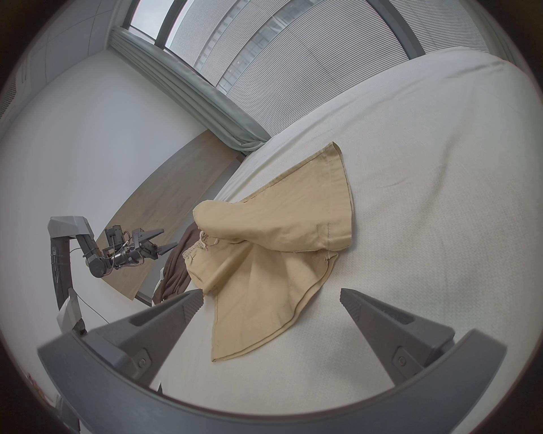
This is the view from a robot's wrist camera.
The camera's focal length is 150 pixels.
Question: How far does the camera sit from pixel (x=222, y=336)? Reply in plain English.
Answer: Pixel (x=222, y=336) is at a depth of 16.4 cm.

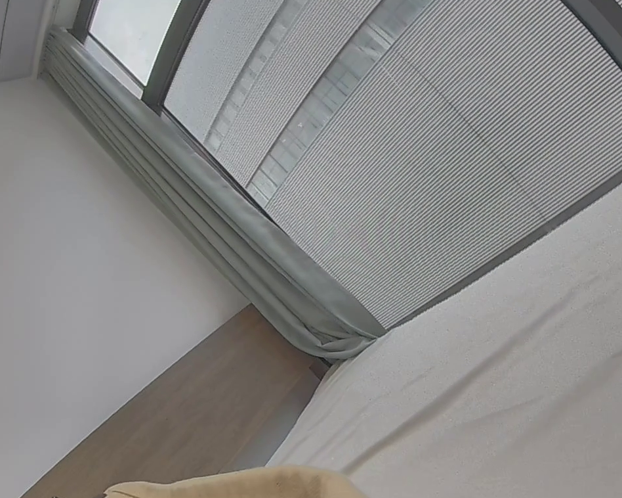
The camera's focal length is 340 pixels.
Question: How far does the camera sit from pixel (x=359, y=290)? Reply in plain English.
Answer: Pixel (x=359, y=290) is at a depth of 142.8 cm.

